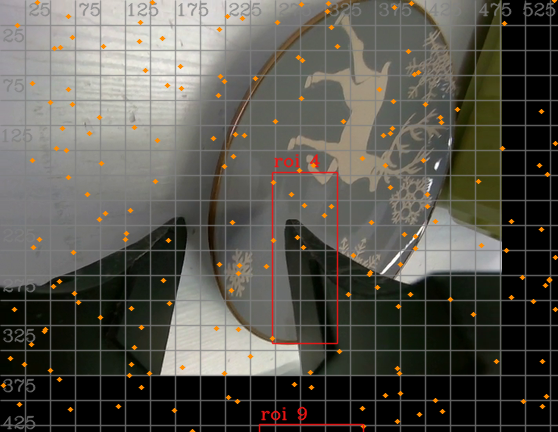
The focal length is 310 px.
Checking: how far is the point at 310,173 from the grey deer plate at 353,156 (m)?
A straight line from the point at 310,173 to the grey deer plate at 353,156 would be 0.037 meters long.

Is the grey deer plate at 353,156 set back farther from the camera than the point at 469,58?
Nope.

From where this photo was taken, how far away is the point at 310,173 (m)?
The distance from the camera to the point at 310,173 comes out to 0.188 meters.

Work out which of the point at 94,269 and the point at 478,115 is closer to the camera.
Of the two, the point at 94,269 and the point at 478,115, the one nearest the camera is the point at 94,269.

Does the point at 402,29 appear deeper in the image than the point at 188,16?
Yep.

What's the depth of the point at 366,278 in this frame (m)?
The estimated depth of the point at 366,278 from the camera is 0.077 meters.

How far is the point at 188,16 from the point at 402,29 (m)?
The point at 188,16 and the point at 402,29 sit about 0.127 meters from each other.

